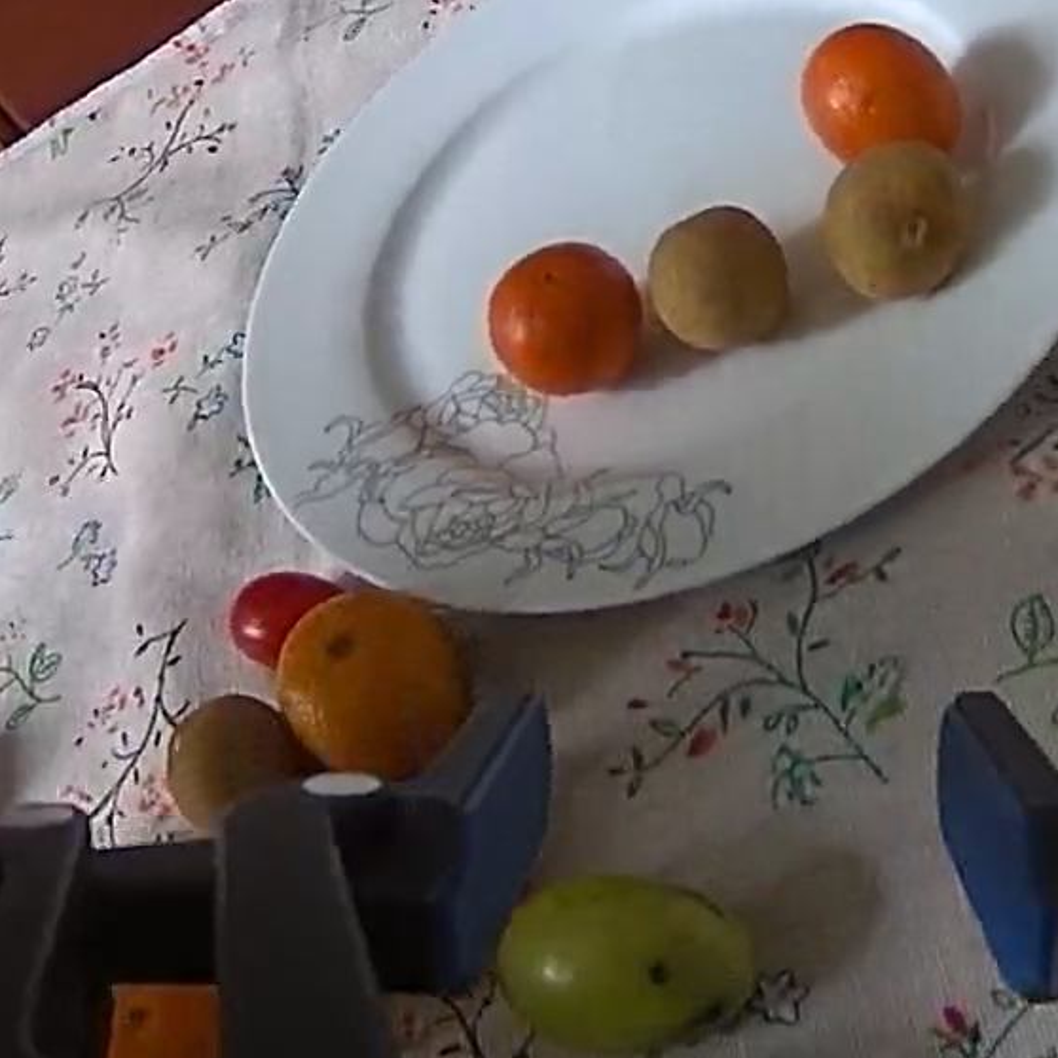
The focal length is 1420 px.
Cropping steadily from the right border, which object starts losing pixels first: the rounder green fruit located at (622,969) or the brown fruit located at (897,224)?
the brown fruit
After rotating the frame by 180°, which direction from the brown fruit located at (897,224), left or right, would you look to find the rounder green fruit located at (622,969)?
right
